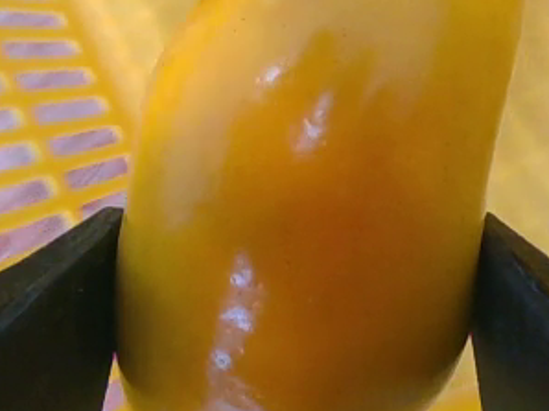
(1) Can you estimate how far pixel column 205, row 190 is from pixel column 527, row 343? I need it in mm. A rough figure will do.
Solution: Around 52mm
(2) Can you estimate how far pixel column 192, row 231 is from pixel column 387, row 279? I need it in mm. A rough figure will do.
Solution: Around 31mm
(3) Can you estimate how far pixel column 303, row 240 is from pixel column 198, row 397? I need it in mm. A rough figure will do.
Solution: Around 33mm
